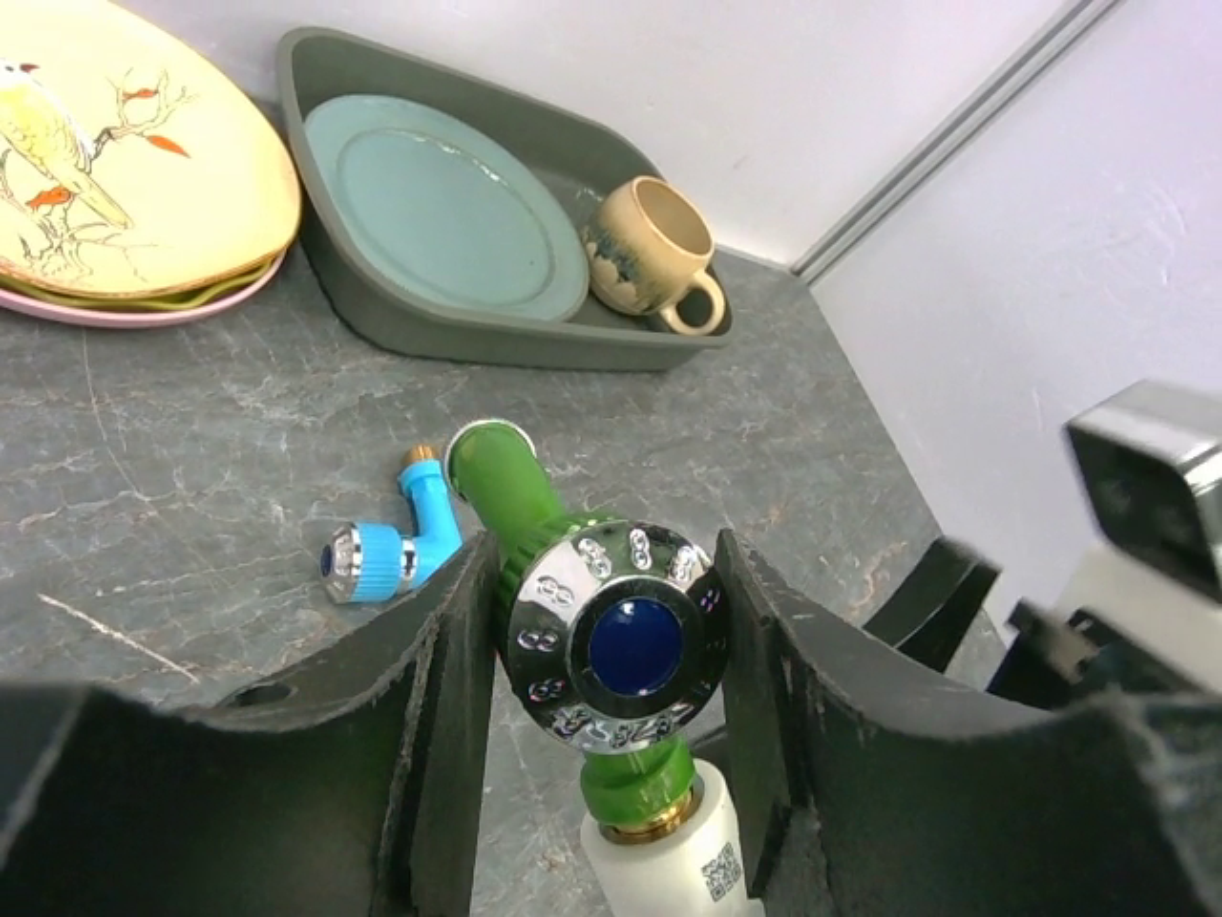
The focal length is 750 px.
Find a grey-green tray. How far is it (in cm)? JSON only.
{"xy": [583, 161], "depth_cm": 68.8}
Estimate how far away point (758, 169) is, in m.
0.799
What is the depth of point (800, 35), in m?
0.670
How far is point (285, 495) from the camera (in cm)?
37.5
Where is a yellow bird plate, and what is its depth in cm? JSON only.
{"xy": [149, 186], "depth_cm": 38.9}
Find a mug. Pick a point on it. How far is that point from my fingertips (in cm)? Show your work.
Where the fingertips would meet: at (613, 554), depth ≈ 14.9 cm
Mug: at (646, 239), depth ≈ 56.7 cm
Forward = object depth - fingertip depth = 56.7 - 14.9 = 41.8 cm
Right of the fingertips ≈ 2.0 cm
Down from the fingertips ≈ -18.6 cm
Straight-line distance = √(forward² + right² + down²) = √(41.8² + 2.0² + (-18.6)²) = 45.8 cm
